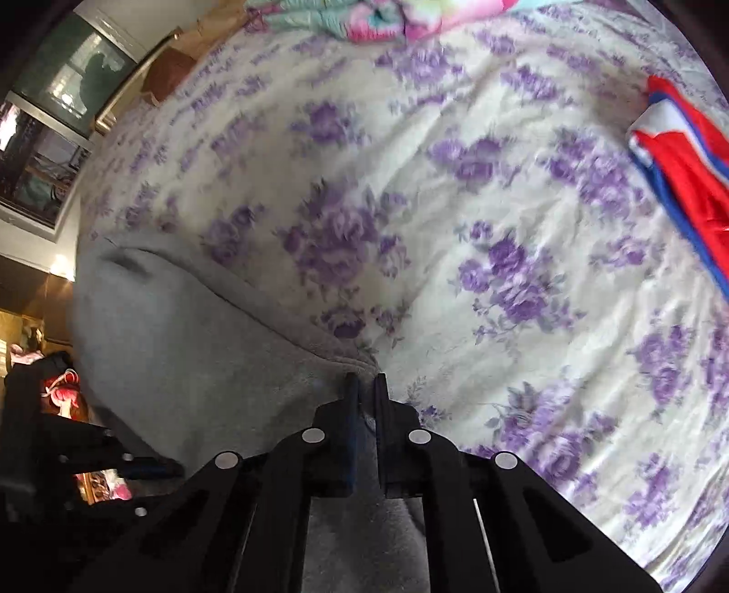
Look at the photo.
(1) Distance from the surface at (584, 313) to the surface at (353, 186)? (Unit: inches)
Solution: 5.8 inches
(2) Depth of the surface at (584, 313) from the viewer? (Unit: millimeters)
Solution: 108 millimeters
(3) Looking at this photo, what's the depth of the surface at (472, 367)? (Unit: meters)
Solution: 0.123 meters
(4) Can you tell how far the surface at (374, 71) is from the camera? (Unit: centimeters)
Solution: 16.6 centimeters
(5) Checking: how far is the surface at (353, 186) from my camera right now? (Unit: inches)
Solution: 6.1 inches
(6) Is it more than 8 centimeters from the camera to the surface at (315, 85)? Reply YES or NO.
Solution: YES
